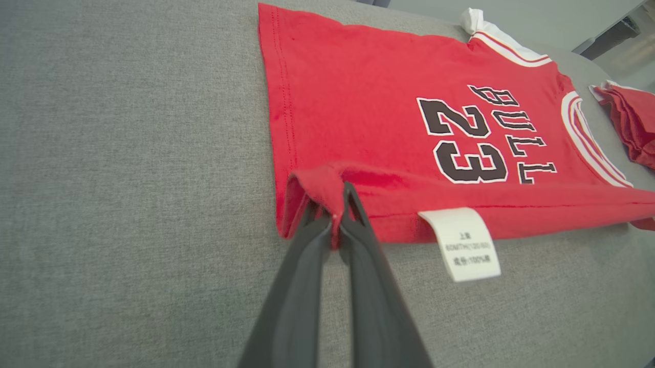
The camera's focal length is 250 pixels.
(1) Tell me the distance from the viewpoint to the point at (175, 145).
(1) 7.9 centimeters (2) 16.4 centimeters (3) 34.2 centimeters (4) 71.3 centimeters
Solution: 2
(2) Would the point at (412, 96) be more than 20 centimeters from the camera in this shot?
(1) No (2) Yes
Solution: 2
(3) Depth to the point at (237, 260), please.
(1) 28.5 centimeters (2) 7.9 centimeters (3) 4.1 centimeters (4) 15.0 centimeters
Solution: 4
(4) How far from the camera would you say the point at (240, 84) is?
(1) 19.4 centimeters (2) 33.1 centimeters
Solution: 1
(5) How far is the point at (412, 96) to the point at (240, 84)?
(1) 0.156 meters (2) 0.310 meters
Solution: 1
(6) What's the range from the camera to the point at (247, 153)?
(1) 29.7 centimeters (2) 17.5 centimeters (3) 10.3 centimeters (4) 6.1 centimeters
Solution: 2
